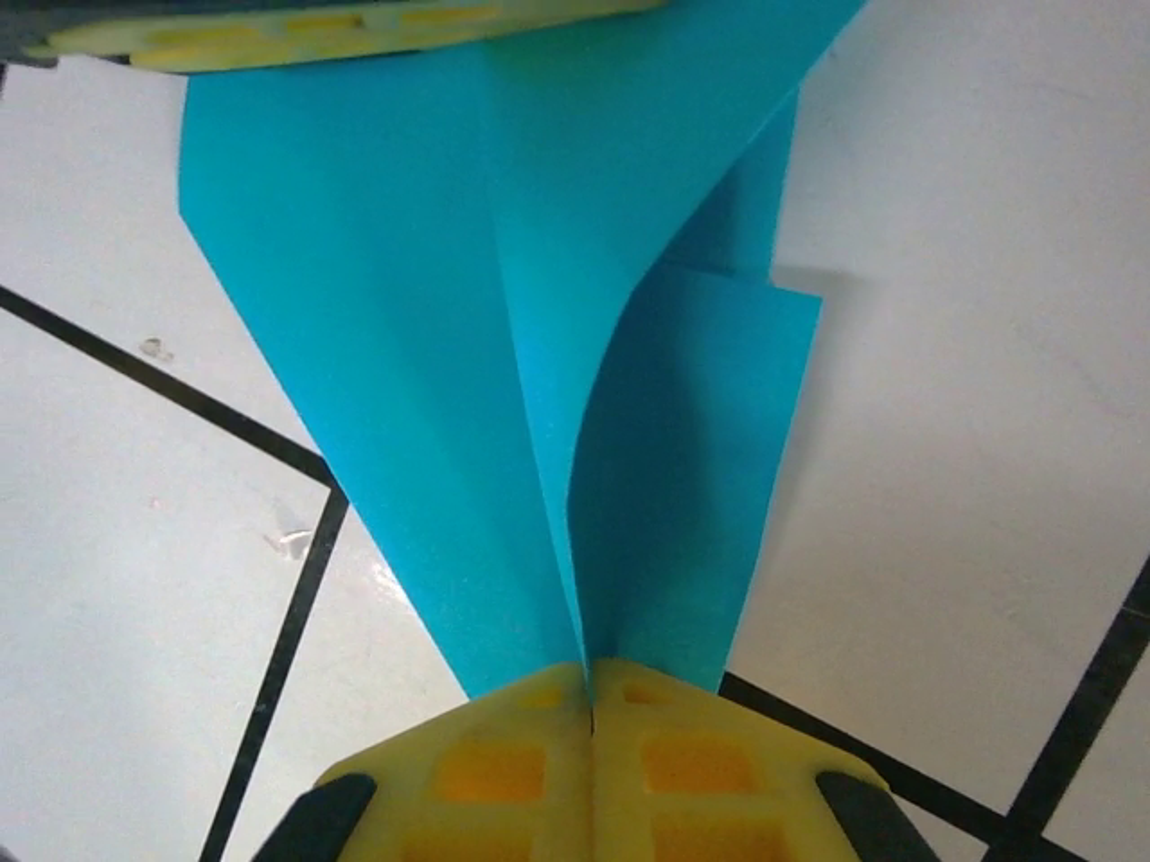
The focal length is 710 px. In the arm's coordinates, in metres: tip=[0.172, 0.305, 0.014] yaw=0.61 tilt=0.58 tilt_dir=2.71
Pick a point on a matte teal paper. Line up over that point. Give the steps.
Matte teal paper: at (541, 360)
Spot straight below the gripper: (601, 688)
Gap right in the picture ≈ -0.005 m
Gap up in the picture ≈ 0.045 m
Picture right, in the arm's axes = (cos(yaw), sin(yaw)) = (cos(0.61), sin(0.61)) = (0.820, 0.573)
Picture up, in the arm's axes = (-sin(yaw), cos(yaw)) = (-0.573, 0.820)
Move = gap right · picture right + gap up · picture up = -0.005 · (0.820, 0.573) + 0.045 · (-0.573, 0.820) = (-0.030, 0.034) m
Target = tip + move = (0.172, 0.305) + (-0.030, 0.034) = (0.142, 0.339) m
Distance to move = √((-0.030)² + 0.034²) = 0.045 m
Lined up before moving (within 0.02 m)? 0.045 ≥ 0.02, so no
